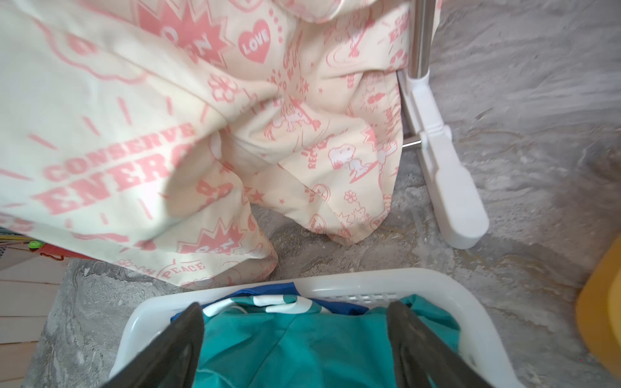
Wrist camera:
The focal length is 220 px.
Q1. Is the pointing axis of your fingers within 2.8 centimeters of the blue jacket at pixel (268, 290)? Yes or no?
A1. No

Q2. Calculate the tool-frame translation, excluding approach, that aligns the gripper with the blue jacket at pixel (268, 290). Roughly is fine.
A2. Left: 3 centimeters, down: 6 centimeters

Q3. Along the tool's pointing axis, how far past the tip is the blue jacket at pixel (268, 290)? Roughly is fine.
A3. About 6 centimeters

